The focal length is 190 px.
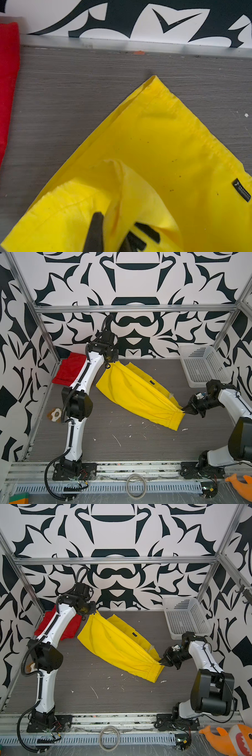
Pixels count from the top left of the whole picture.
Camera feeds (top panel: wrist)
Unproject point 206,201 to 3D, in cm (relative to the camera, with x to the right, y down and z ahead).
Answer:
(13.4, 11.9, 34.4)

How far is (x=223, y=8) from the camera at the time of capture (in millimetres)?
322

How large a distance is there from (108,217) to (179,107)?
29.8cm

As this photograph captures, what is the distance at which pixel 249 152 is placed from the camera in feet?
1.249

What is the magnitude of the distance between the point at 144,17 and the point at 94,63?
0.364 feet

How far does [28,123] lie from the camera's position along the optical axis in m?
0.289

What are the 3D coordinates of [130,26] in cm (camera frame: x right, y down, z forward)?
(0.6, -17.1, 33.7)

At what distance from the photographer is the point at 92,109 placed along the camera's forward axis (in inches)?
12.56

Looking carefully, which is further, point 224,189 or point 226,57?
point 226,57

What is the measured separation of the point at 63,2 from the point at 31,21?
7.3 cm

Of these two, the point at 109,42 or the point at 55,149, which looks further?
the point at 109,42

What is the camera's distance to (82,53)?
12.92 inches

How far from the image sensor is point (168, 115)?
35.0cm

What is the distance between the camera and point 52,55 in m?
0.314

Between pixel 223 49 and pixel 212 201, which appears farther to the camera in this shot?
pixel 223 49

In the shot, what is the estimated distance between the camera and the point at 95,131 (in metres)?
0.314

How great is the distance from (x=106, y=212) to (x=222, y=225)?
32.5 centimetres
